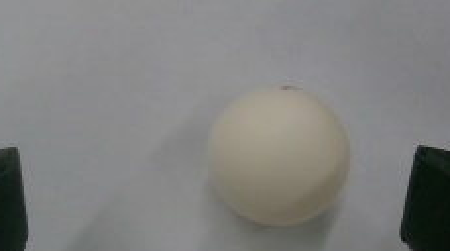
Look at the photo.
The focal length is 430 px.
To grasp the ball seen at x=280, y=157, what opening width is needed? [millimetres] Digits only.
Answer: 38
